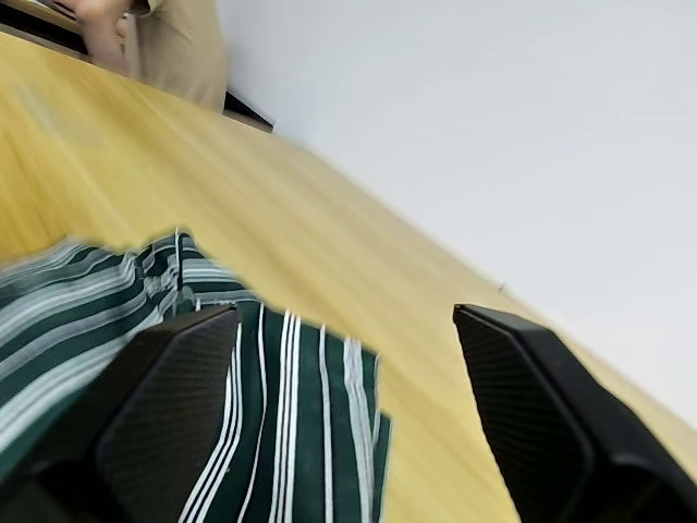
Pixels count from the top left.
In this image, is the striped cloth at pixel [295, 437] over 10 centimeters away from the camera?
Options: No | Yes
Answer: Yes
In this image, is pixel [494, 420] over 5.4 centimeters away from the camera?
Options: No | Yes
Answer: Yes
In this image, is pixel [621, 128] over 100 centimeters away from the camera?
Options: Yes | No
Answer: No
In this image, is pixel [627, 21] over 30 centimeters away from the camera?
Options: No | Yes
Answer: Yes
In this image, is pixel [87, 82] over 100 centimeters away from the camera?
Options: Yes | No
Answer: No
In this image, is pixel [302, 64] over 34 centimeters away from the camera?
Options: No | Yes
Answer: Yes
